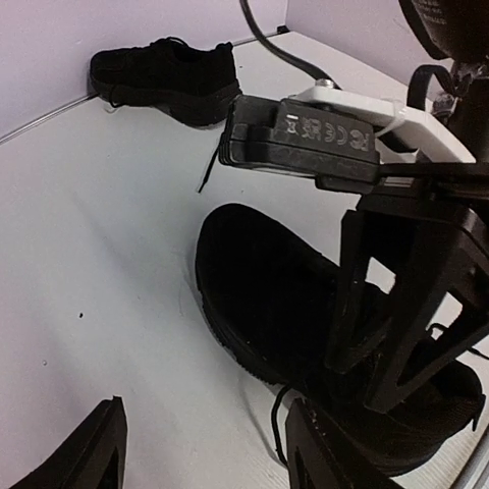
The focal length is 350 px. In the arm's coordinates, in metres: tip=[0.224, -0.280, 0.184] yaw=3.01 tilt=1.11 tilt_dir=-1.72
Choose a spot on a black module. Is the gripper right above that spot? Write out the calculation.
Black module: at (302, 131)
Where the gripper would land: (204, 448)
Gap right in the picture ≈ 0.026 m
Gap up in the picture ≈ 0.070 m
Picture right, in the arm's axes = (cos(yaw), sin(yaw)) = (cos(3.01), sin(3.01)) = (-0.991, 0.131)
Picture up, in the arm's axes = (-sin(yaw), cos(yaw)) = (-0.131, -0.991)
Move = gap right × picture right + gap up × picture up = 0.026 × (-0.991, 0.131) + 0.070 × (-0.131, -0.991) = (-0.035, -0.066) m
New position = tip + move = (0.224, -0.280) + (-0.035, -0.066) = (0.189, -0.346) m
Length of the move = √((-0.035)² + (-0.066)²) = 0.075 m
Lined up (within 0.02 m)? 0.075 ≥ 0.02, so no
